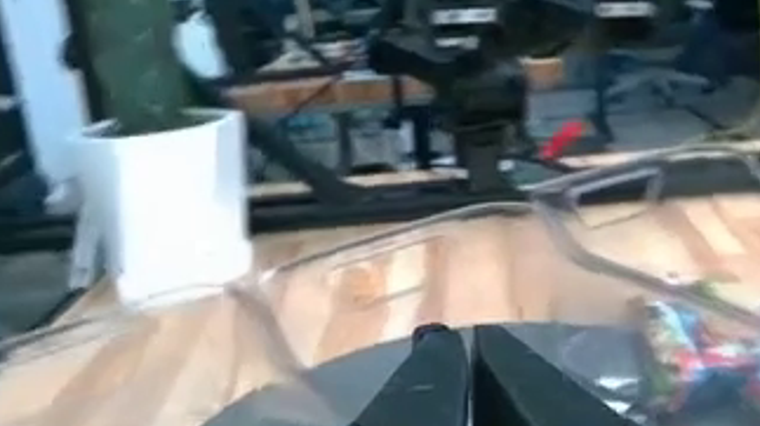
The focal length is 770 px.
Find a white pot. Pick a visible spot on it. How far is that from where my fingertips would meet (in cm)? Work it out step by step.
Where the fingertips would meet: at (482, 366), depth ≈ 10.9 cm
White pot: at (163, 184), depth ≈ 60.3 cm
Forward = object depth - fingertip depth = 60.3 - 10.9 = 49.4 cm
Right of the fingertips ≈ -20.3 cm
Down from the fingertips ≈ -5.9 cm
Distance = sqrt(forward^2 + right^2 + down^2) = sqrt(49.4^2 + (-20.3)^2 + (-5.9)^2) = 53.7 cm
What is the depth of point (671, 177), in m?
0.77
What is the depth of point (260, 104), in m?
1.79
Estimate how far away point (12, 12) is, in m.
3.35
